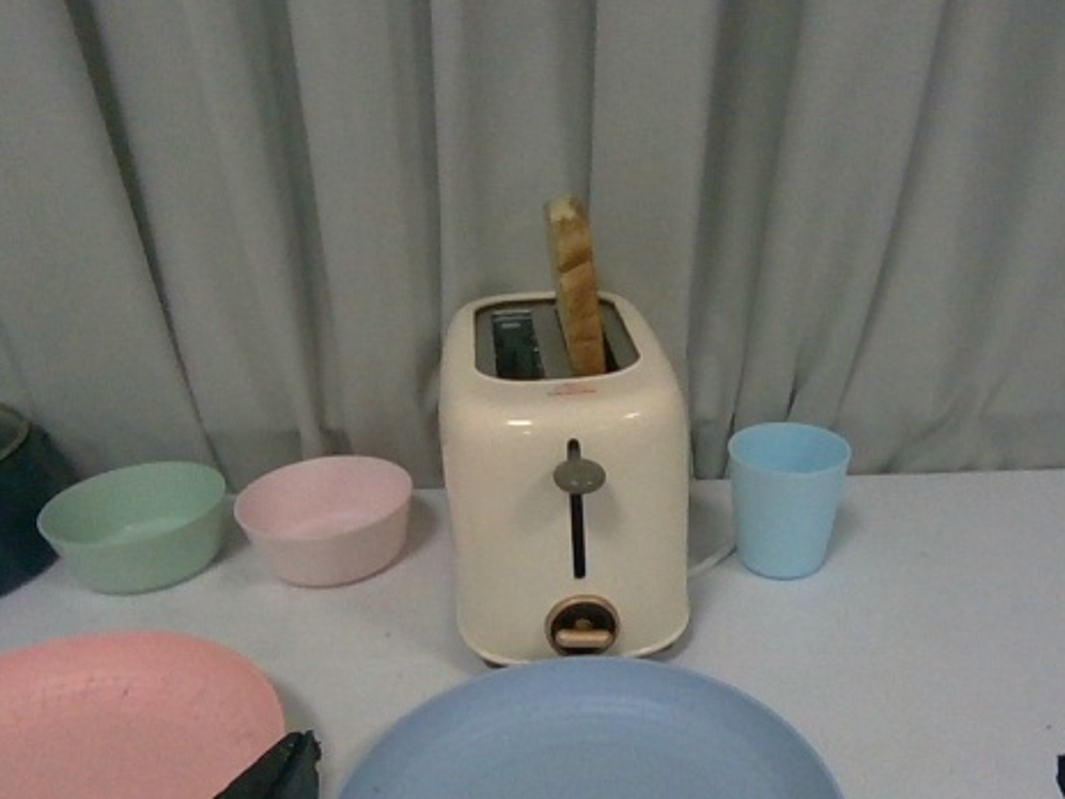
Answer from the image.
> To pass between the cream toaster and the blue cup without going around either, which side of the blue cup should the fingers skim past, right or left?
Left
> In the camera view, does sliding the cream toaster away from the blue cup mean moving it left or right?
Left
